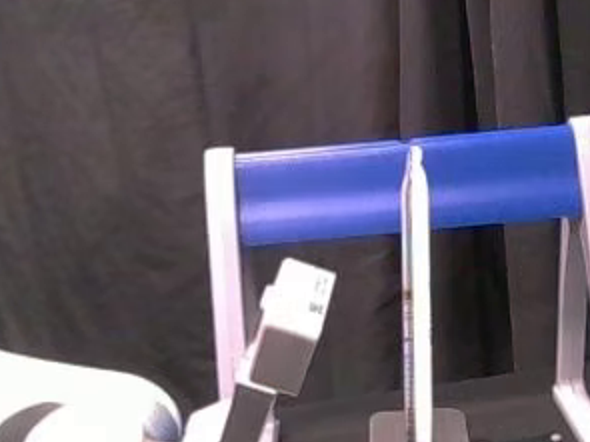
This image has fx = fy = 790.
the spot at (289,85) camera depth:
126 centimetres.
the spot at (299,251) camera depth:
126 centimetres.
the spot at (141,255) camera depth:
139 centimetres.
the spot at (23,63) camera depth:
137 centimetres.
